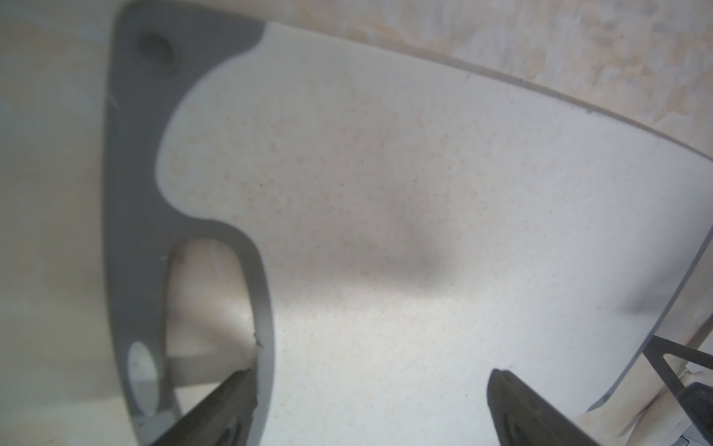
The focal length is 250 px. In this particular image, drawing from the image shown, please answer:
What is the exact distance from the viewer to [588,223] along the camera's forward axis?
13.1 centimetres

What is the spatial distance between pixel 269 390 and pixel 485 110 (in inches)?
5.06

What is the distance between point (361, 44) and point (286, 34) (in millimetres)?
20

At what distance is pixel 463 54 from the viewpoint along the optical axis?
8.0 centimetres

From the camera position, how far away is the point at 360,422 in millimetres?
125

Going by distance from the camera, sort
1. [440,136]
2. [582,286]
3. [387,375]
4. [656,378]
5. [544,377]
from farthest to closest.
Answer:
1. [656,378]
2. [544,377]
3. [582,286]
4. [387,375]
5. [440,136]

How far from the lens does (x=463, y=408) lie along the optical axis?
0.153m

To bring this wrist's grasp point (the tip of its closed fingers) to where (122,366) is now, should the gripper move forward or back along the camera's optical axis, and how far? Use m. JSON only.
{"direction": "back", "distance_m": 0.018}

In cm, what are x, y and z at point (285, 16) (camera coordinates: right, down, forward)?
(-1.9, -5.0, 6.2)

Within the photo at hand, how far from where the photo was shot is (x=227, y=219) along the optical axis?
7.3cm

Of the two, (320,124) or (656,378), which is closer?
(320,124)

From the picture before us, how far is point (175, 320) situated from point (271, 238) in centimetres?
3.8

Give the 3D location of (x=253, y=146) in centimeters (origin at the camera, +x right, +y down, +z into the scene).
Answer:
(-3.0, -2.2, 6.9)

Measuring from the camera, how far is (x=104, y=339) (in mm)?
73

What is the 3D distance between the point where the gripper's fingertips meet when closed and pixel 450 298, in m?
0.050

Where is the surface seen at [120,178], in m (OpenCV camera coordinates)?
(-0.060, -0.013, 0.062)

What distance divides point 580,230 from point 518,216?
0.159 ft

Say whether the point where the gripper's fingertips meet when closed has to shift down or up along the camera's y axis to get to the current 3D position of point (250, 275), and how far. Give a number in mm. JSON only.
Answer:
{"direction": "up", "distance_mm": 37}

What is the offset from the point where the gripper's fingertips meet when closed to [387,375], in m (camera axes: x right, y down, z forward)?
(0.012, 0.014, 0.024)

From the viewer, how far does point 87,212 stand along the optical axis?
0.062 meters

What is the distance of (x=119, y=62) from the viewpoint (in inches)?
2.16

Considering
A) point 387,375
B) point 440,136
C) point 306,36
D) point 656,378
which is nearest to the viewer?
point 306,36

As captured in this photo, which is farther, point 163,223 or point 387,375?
point 387,375

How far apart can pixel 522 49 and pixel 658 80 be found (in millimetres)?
84

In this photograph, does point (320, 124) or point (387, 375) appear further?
point (387, 375)

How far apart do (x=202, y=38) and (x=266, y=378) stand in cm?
10.3

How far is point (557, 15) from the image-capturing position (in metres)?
0.086
